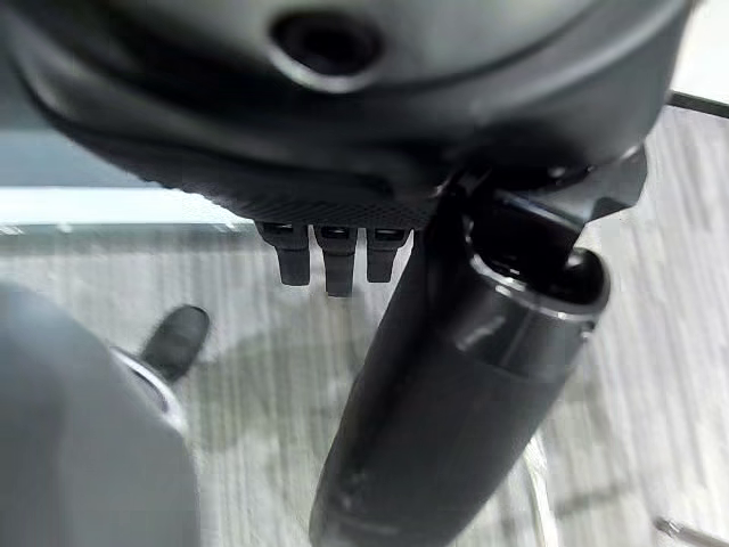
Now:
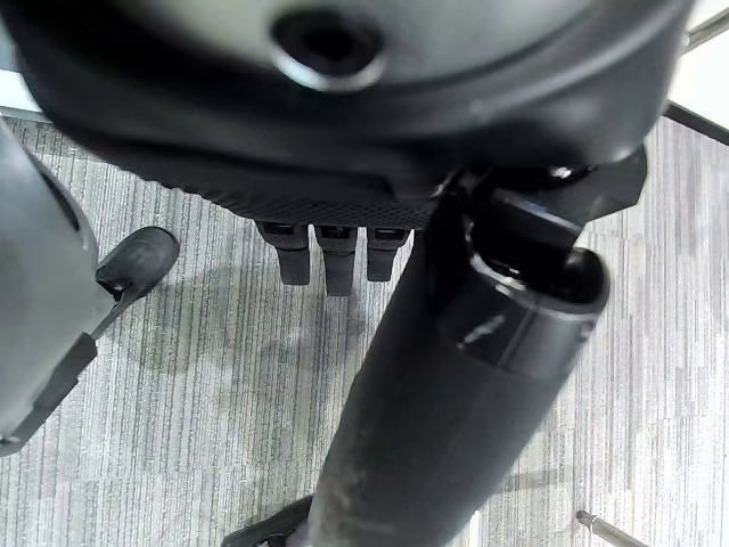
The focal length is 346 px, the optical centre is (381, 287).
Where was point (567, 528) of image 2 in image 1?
[647, 540]
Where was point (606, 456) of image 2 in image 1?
[672, 455]
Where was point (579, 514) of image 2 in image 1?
[656, 522]
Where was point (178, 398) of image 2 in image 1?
[231, 471]
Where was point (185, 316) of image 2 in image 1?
[226, 388]
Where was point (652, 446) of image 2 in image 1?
[717, 436]
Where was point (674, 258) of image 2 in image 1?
[695, 237]
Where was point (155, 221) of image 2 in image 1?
[186, 301]
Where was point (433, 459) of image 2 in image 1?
on the gripper
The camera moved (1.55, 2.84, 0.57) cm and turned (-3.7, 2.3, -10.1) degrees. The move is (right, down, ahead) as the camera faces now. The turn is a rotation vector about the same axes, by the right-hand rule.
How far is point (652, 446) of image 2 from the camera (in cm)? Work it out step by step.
Same point in image 1: (717, 436)
Lens distortion: small
Without the rotation = (717, 436) rotated by (3.7, -2.3, 10.1) degrees = (655, 457)
Disparity in y = 457 - 446 = 11 px
Pixels from centre = 457 - 287 = 170 px
Depth = (focal length * move down - pixels from centre * move ahead) / disparity = (346 * 2.84 - 170 * 0.57) / 11 = (982.64 - 96.9) / 11 = 885.74 / 11 = 80.5 cm
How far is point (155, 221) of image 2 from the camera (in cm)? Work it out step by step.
Same point in image 1: (186, 301)
Lens distortion: small
Without the rotation = (186, 301) rotated by (3.7, -2.3, 10.1) degrees = (169, 242)
Disparity in y = 242 - 221 = 21 px
Pixels from centre = 242 - 287 = -45 px
Depth = (focal length * move down - pixels from centre * move ahead) / disparity = (346 * 2.84 - (-45) * 0.57) / 21 = (982.64 - (-25.65)) / 21 = 1008.29 / 21 = 48.0 cm
